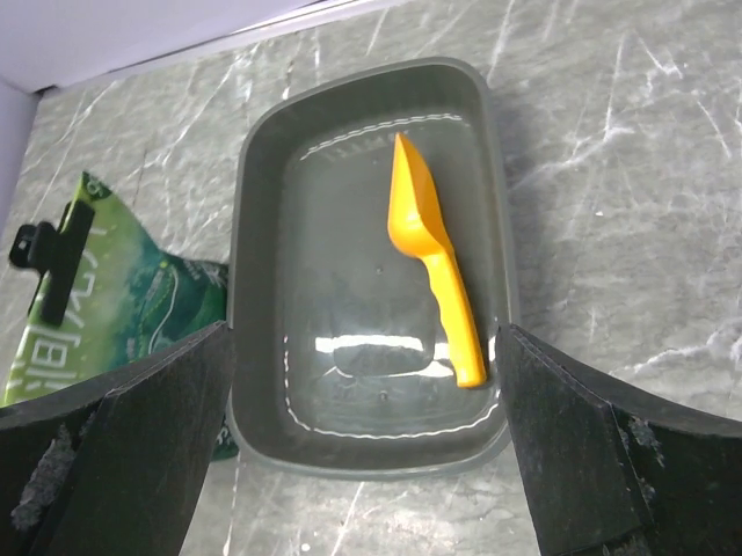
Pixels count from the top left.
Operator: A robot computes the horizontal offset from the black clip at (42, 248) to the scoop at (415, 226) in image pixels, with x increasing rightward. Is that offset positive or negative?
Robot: positive
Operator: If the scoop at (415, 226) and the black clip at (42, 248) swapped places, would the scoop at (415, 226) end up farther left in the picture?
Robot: yes
